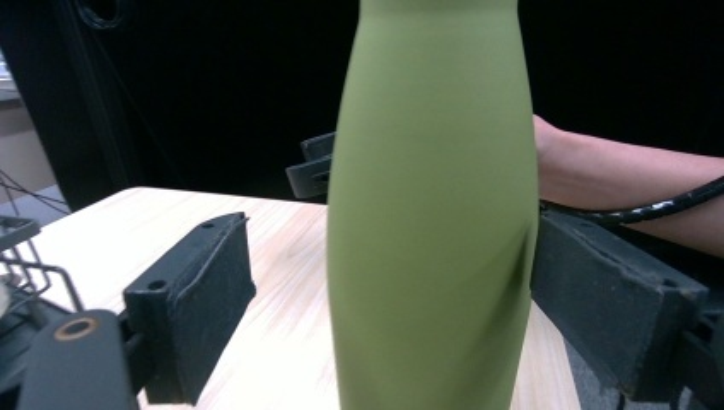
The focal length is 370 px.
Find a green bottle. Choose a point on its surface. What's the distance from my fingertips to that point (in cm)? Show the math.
Where the fingertips would meet: pixel (395, 226), depth ≈ 11.2 cm
Green bottle: pixel (432, 192), depth ≈ 9.4 cm
Ahead = object depth - fingertip depth = 9.4 - 11.2 = -1.8 cm
Right of the fingertips ≈ 0.8 cm
Down from the fingertips ≈ -1.0 cm
Total distance = √(ahead² + right² + down²) = √((-1.8)² + 0.8² + (-1.0)²) = 2.2 cm
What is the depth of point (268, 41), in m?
1.058
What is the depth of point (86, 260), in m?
0.401
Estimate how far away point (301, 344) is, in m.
0.282
